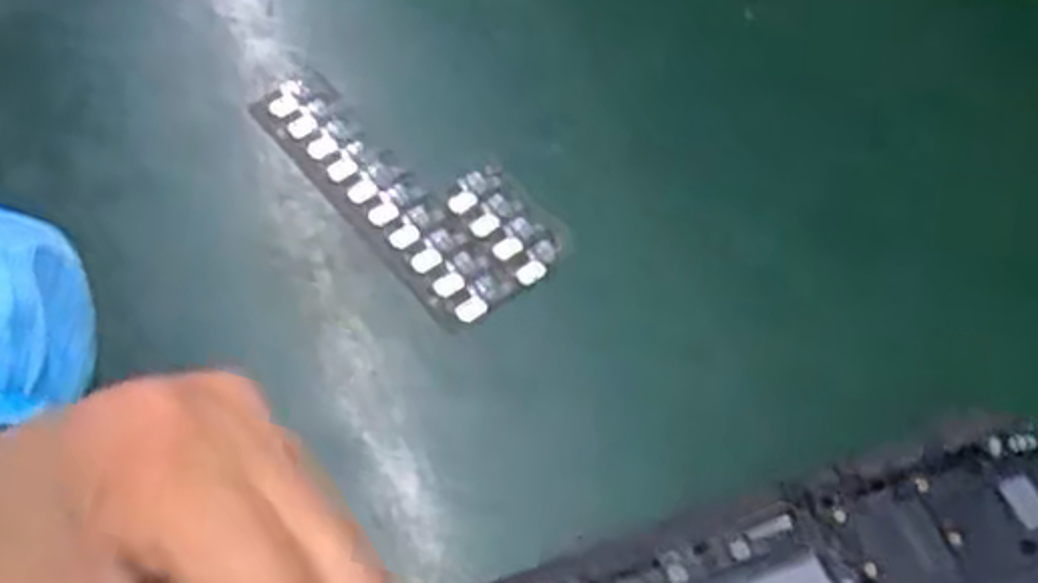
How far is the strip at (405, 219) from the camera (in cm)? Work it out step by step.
Edge pixels: (292, 78), (504, 304)
Real size ~ 8.8 cm
Size in the image = sqrt((504 - 292)**2 + (304 - 78)**2) = 310 px
Focal length ~ 1420 px
Distance = focal length * real size / size in the image = 1420 * 8.8 / 310 = 40.3 cm
